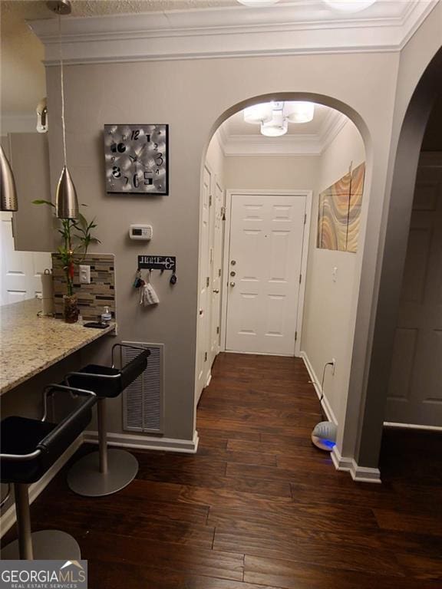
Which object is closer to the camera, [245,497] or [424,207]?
[245,497]

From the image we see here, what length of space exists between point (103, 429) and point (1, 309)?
1.17m

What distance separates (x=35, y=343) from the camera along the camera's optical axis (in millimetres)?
1483

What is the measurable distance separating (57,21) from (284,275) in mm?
3090

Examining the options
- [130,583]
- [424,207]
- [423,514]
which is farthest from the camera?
[424,207]

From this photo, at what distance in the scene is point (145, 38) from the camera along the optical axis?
173 centimetres

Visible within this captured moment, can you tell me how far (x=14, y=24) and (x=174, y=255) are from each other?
1.68 m

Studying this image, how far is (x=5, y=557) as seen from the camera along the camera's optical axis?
4.43ft

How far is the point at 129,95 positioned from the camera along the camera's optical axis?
181cm

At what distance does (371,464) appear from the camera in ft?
6.30

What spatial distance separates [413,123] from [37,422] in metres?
2.37

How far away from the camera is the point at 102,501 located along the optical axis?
1.68m

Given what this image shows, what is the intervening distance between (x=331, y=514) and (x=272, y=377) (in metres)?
1.71

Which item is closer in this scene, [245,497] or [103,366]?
[245,497]

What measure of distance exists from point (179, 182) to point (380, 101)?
1.24m

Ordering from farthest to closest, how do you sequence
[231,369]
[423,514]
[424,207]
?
1. [231,369]
2. [424,207]
3. [423,514]

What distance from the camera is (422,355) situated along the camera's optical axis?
96.3 inches

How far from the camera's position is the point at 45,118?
2.08 meters

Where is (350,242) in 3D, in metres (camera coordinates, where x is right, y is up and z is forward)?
(0.96, 0.38, 2.19)

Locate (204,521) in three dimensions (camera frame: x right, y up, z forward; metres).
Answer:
(-0.09, -1.23, 1.59)

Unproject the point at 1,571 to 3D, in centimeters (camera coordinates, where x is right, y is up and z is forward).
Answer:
(-90, -113, 121)

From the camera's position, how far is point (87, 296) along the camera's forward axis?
2021mm

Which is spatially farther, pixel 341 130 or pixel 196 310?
pixel 341 130
